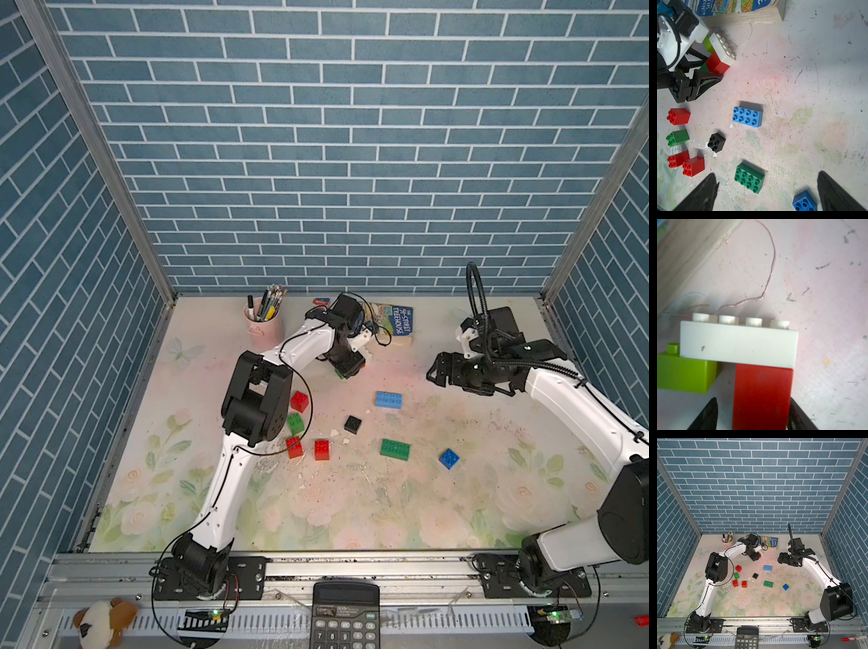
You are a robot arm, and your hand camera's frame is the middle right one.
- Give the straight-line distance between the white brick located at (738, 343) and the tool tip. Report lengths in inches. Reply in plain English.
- Straight-line range from the fingertips to the white brick located at (738, 343): 2.1 inches.
